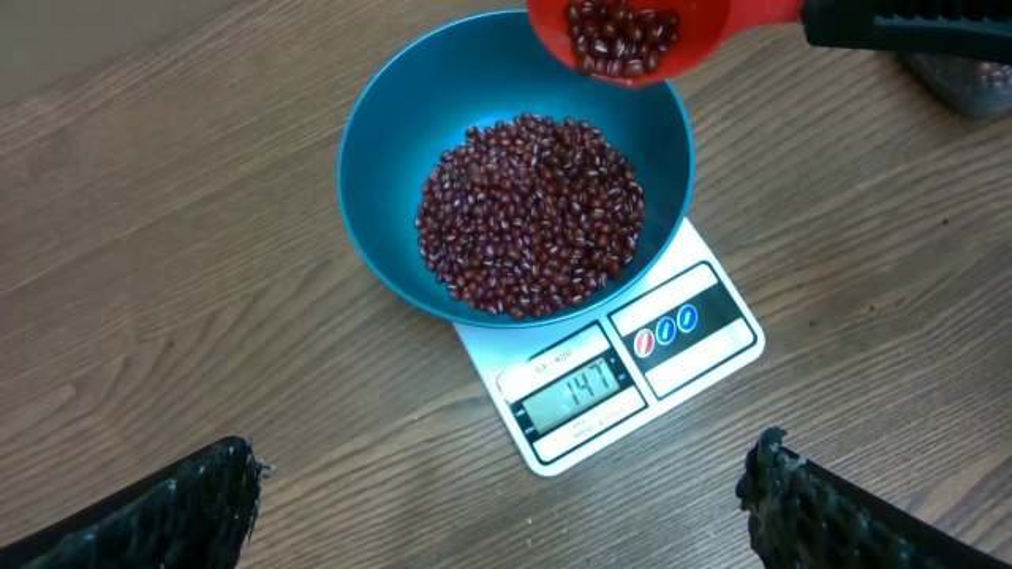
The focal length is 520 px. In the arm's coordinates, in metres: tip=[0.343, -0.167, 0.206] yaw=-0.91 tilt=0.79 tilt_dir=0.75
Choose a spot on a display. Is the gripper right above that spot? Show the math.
Display: at (560, 402)
Where the gripper would land: (536, 465)
Gap right in the image: about 0.014 m
Gap up in the image: about 0.034 m
Image right, in the arm's axes = (cos(yaw), sin(yaw)) = (cos(-0.91), sin(-0.91)) = (0.614, -0.790)
Image up, in the arm's axes = (-sin(yaw), cos(yaw)) = (0.790, 0.614)
Move = gap right * image right + gap up * image up = 0.014 * (0.614, -0.790) + 0.034 * (0.790, 0.614) = (0.035, 0.010) m
Goal = tip + move = (0.343, -0.167) + (0.035, 0.010) = (0.378, -0.157) m
Distance to move = sqrt(0.035^2 + 0.010^2) = 0.036 m
Lined up (within 0.02 m)? 0.036 >= 0.02, so no
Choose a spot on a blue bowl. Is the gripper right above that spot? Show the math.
Blue bowl: at (476, 73)
Where the gripper would land: (536, 465)
Gap right in the image: about -0.031 m
Gap up in the image: about 0.209 m
Image right, in the arm's axes = (cos(yaw), sin(yaw)) = (cos(-0.91), sin(-0.91)) = (0.614, -0.790)
Image up, in the arm's axes = (-sin(yaw), cos(yaw)) = (0.790, 0.614)
Move = gap right * image right + gap up * image up = -0.031 * (0.614, -0.790) + 0.209 * (0.790, 0.614) = (0.146, 0.153) m
Goal = tip + move = (0.343, -0.167) + (0.146, 0.153) = (0.489, -0.014) m
Distance to move = sqrt(0.146^2 + 0.153^2) = 0.211 m
Lined up (within 0.02 m)? 0.211 >= 0.02, so no
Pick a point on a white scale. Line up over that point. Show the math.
White scale: at (585, 376)
Where the gripper would land: (536, 465)
Gap right in the image: about 0.028 m
Gap up in the image: about 0.047 m
Image right, in the arm's axes = (cos(yaw), sin(yaw)) = (cos(-0.91), sin(-0.91)) = (0.614, -0.790)
Image up, in the arm's axes = (-sin(yaw), cos(yaw)) = (0.790, 0.614)
Move = gap right * image right + gap up * image up = 0.028 * (0.614, -0.790) + 0.047 * (0.790, 0.614) = (0.054, 0.007) m
Goal = tip + move = (0.343, -0.167) + (0.054, 0.007) = (0.397, -0.160) m
Distance to move = sqrt(0.054^2 + 0.007^2) = 0.054 m
Lined up to begin with (within 0.02 m)? 0.054 >= 0.02, so no
